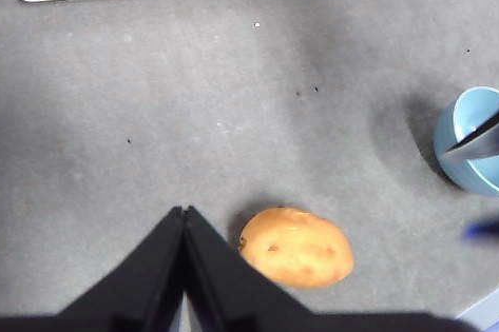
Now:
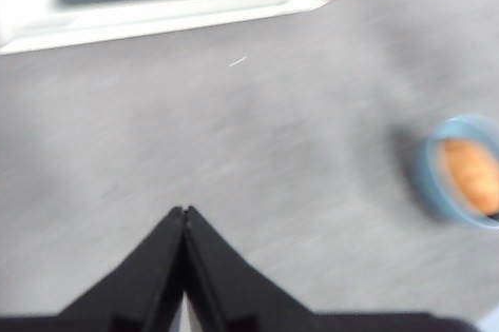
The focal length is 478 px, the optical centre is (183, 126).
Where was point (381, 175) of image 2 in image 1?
[395, 143]
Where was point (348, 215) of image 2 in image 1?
[360, 179]
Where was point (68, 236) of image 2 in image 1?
[85, 183]
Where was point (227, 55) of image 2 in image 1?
[246, 18]
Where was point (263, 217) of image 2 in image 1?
[275, 177]
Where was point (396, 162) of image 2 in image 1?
[411, 131]
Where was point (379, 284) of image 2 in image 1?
[387, 246]
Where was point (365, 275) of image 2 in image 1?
[373, 237]
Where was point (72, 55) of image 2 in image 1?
[94, 12]
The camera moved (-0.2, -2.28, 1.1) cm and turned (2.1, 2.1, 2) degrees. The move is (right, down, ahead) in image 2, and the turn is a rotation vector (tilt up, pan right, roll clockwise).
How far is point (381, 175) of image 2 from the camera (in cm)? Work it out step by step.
Match in image 1: (395, 143)
Lens distortion: small
Corrected for the turn = (395, 143) rotated by (-2.1, -2.1, -2) degrees = (375, 153)
Disparity in y = 153 - 175 = -22 px
Pixels from centre = 153 - 126 = 27 px
Depth = (focal length * move down - pixels from centre * move ahead) / disparity = (478 * (-2.28) - 27 * 1.1) / (-22) = (-1089.84 - 29.7) / (-22) = -1119.54 / (-22) = 50.9 cm
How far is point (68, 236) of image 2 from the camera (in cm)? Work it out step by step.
Match in image 1: (85, 183)
Lens distortion: small
Corrected for the turn = (85, 183) rotated by (-2.1, -2.1, -2) degrees = (68, 205)
Disparity in y = 205 - 236 = -31 px
Pixels from centre = 205 - 126 = 79 px
Depth = (focal length * move down - pixels from centre * move ahead) / disparity = (478 * (-2.28) - 79 * 1.1) / (-31) = (-1089.84 - 86.9) / (-31) = -1176.74 / (-31) = 38.0 cm
